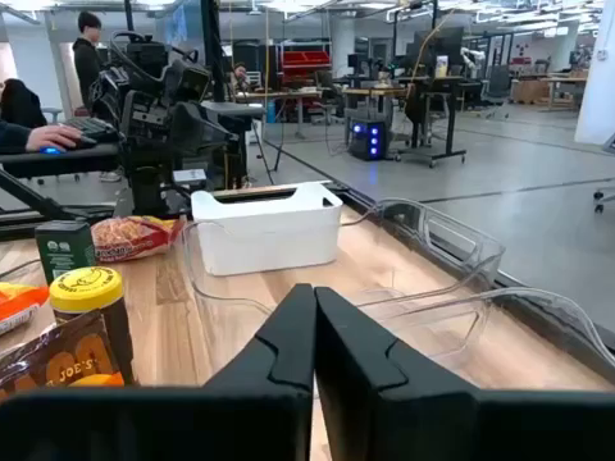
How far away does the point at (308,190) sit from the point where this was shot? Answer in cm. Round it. 65 centimeters.
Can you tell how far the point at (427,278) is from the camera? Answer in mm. 528 millimeters.
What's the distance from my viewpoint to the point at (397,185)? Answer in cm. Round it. 400 centimeters.
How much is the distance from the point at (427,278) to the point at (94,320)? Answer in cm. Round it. 39 centimeters.
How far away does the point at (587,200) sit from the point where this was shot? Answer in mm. 3716 millimeters.
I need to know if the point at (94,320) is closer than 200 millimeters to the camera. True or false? False.
